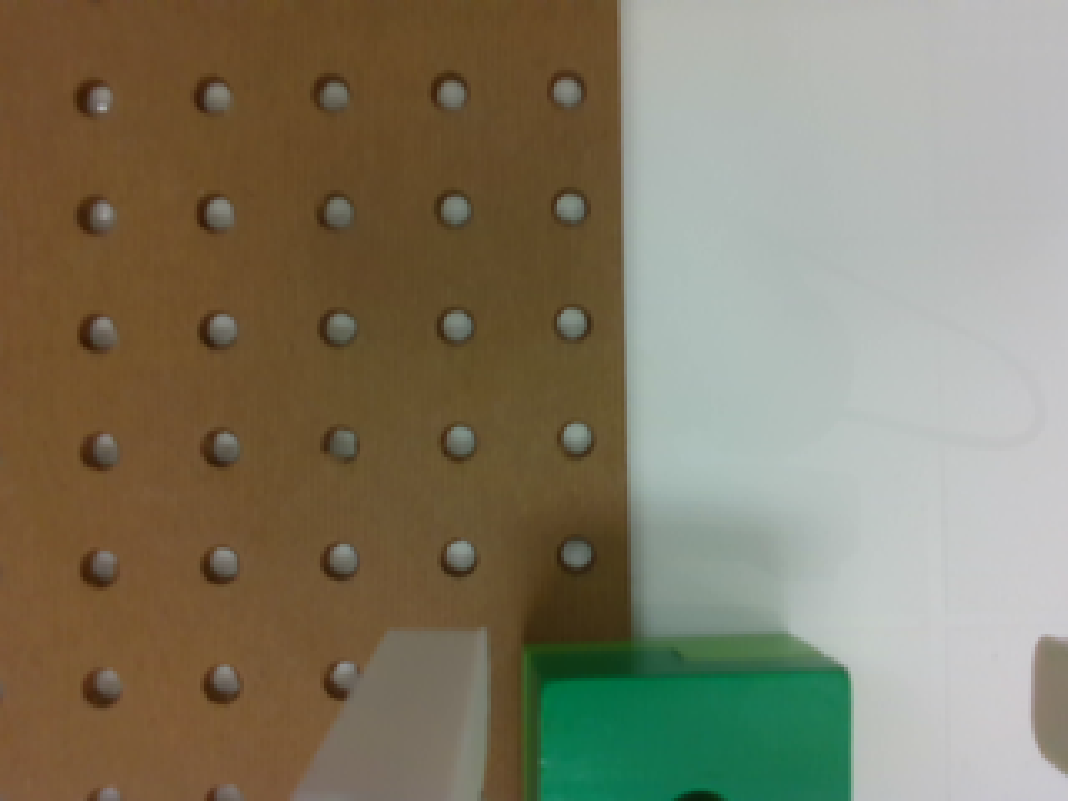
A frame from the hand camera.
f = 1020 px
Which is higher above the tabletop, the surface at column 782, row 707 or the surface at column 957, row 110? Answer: the surface at column 782, row 707
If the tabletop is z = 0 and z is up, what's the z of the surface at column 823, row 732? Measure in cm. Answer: around 3.1 centimetres
